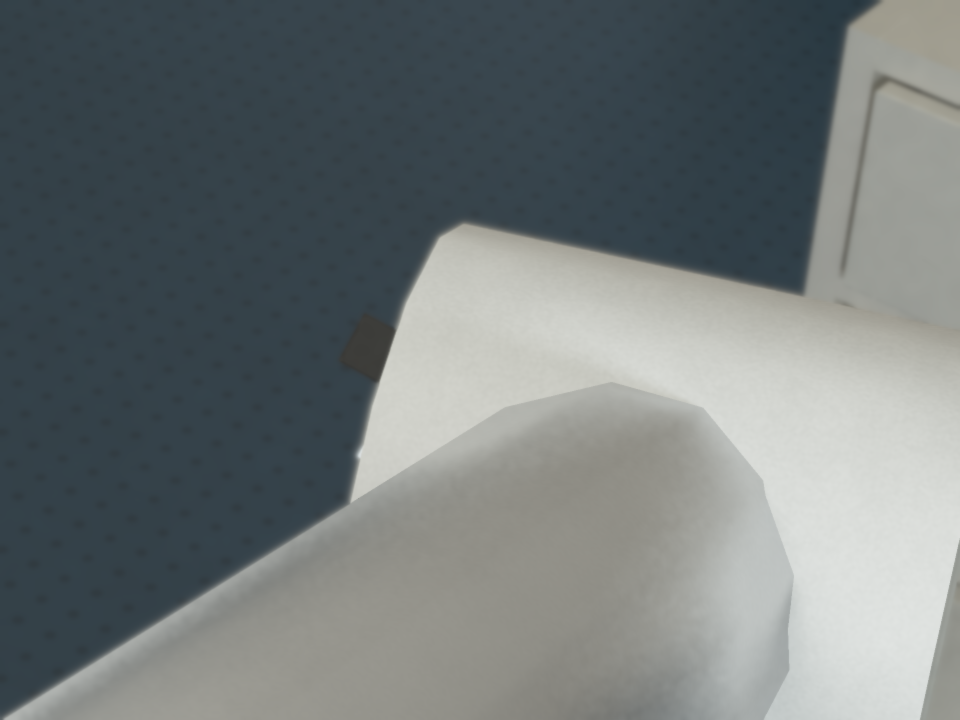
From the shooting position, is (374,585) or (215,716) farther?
(374,585)

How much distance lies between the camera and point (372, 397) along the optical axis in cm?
235.8

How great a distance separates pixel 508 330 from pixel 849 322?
50mm

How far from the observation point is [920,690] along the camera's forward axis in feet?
1.449

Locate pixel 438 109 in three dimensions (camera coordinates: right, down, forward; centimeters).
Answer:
(-3.4, -20.5, 268.0)

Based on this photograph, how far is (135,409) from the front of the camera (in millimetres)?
2326

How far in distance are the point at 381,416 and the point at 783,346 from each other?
0.189 ft

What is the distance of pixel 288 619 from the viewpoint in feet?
1.181

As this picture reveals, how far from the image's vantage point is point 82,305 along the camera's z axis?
7.948 ft

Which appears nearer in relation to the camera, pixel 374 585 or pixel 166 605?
pixel 374 585

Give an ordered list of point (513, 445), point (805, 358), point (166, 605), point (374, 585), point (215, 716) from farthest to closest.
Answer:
point (166, 605) > point (805, 358) > point (513, 445) > point (374, 585) > point (215, 716)

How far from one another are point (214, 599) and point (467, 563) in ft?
0.104

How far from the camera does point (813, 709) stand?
44.7 centimetres

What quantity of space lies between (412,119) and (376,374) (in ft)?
6.752

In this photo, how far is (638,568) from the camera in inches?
16.00

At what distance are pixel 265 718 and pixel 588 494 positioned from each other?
8.7 cm

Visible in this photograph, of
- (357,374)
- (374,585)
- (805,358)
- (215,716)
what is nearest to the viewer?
(215,716)

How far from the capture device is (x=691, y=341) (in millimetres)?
459

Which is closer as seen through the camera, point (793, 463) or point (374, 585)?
point (374, 585)

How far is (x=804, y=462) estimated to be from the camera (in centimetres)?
44.7

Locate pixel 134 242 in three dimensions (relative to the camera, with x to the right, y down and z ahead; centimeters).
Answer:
(-26.4, -9.0, 249.3)

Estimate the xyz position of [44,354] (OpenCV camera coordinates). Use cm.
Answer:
(-31.6, -0.4, 237.0)

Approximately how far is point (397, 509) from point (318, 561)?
2.2 centimetres
